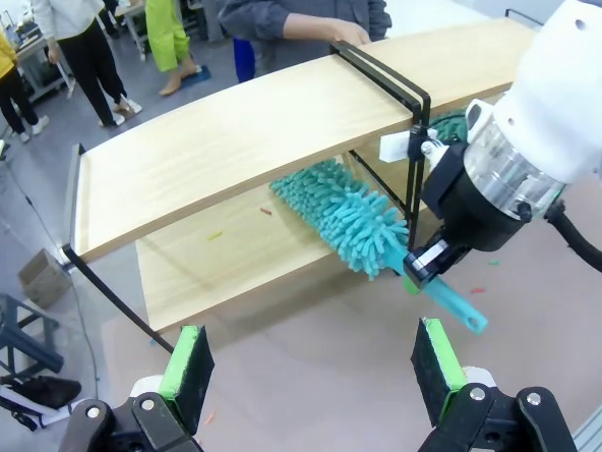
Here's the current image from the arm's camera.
Out of the point at (547, 117) and the grey-blue metal stool at (1, 328), closest to the camera is the point at (547, 117).
Measured from the camera, the closer of the point at (17, 250) and the point at (261, 451) is the point at (261, 451).
Depth comparison of the point at (429, 80) and the point at (259, 193): the farther is the point at (259, 193).
The straight-line distance between the point at (17, 250) and the grey-blue metal stool at (1, 328) is 0.97 m.
Measured from the camera, the point at (532, 418) is 0.08 m away.
Looking through the camera, the point at (321, 201) is about 0.47 m away.
In the real scene, the point at (321, 201) and the point at (429, 80) are separated by 0.21 m, point to point.
